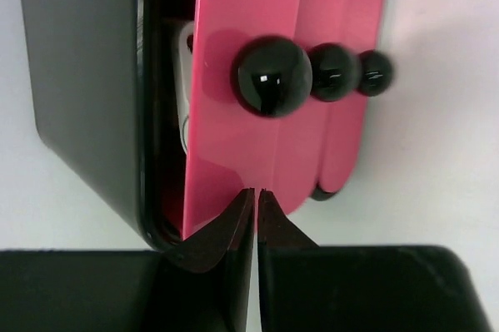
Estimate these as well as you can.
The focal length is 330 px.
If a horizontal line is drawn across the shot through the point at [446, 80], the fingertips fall below it.
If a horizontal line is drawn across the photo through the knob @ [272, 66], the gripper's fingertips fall below it.
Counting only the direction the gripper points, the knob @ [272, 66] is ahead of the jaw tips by 2.0 centimetres.
